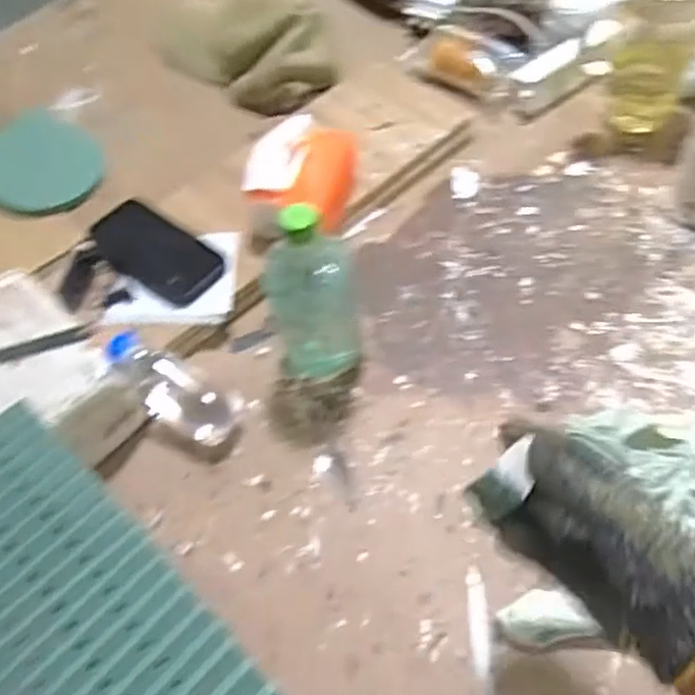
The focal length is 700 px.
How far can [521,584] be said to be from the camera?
58.1 centimetres

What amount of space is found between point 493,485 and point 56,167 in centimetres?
78.0

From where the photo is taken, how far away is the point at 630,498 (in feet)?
1.29

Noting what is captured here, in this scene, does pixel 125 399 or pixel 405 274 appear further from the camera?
pixel 405 274

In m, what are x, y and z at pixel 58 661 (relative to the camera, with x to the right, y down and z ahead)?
(-0.195, 0.212, 0.471)

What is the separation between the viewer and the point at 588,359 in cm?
70.1

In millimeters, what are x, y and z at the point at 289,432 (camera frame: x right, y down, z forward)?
(-57, 84, 686)

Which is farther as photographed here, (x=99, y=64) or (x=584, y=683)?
(x=99, y=64)

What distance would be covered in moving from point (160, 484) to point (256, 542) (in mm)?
110

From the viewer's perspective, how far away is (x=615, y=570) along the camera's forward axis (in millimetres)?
381

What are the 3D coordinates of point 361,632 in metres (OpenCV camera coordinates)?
(0.011, 0.235, 0.575)

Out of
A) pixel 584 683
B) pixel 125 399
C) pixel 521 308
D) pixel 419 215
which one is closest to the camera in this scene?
pixel 584 683

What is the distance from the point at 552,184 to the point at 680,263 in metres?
0.18

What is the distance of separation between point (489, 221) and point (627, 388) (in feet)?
0.85

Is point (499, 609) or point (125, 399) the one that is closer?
point (499, 609)

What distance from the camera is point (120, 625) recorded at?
47.6 centimetres

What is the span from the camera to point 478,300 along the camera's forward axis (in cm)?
75.7

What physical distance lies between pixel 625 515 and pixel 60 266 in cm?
61.3

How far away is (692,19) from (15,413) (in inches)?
32.54

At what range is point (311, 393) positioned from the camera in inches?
27.87

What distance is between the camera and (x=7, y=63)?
3.148 feet

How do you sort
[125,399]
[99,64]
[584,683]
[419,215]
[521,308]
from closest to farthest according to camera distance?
[584,683], [125,399], [521,308], [419,215], [99,64]

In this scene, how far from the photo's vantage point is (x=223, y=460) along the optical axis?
67.5 centimetres
